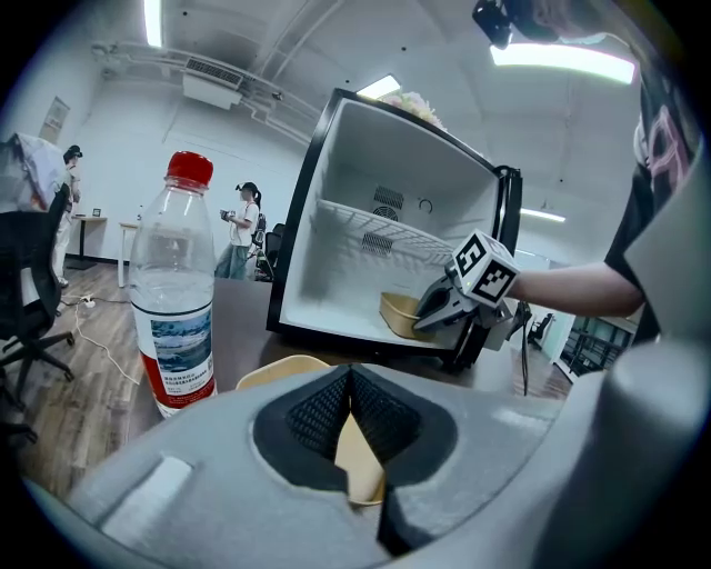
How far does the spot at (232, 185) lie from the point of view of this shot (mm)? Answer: Approximately 2211 millimetres.
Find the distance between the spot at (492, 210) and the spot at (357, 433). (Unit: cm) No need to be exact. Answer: I get 48 centimetres.
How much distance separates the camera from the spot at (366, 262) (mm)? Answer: Somewhere near 485 millimetres.
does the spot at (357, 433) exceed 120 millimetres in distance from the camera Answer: yes
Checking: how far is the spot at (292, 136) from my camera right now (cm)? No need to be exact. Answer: Looks like 243 centimetres.
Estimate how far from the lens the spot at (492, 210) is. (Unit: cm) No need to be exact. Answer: About 29 centimetres from the camera.
